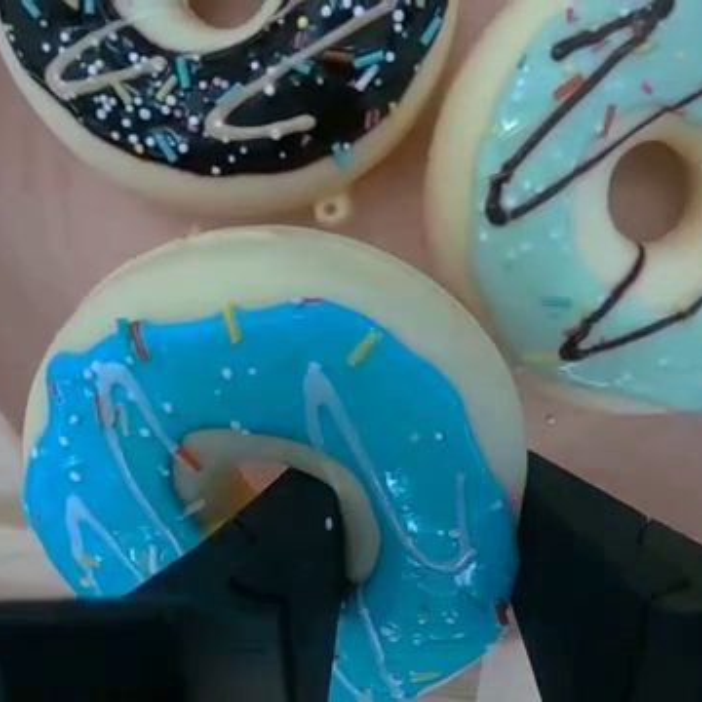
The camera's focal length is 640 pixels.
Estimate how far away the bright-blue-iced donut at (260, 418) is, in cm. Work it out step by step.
Actual size: about 7.0 cm
Opposite edges: (51, 344), (515, 548)
Apparent size = sqrt((515 - 51)^2 + (548 - 344)^2) = 507 px
Distance = focal length * actual size / apparent size = 640 * 7.0 / 507 = 8.8 cm
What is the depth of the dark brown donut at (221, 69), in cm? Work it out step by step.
Actual size: about 6.7 cm
Opposite edges: (36, 111), (422, 111)
Apparent size = 422 - 36 = 386 px
Distance = focal length * actual size / apparent size = 640 * 6.7 / 386 = 11.1 cm
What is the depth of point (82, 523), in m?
0.092
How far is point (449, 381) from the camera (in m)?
0.082
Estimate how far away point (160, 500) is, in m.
0.089
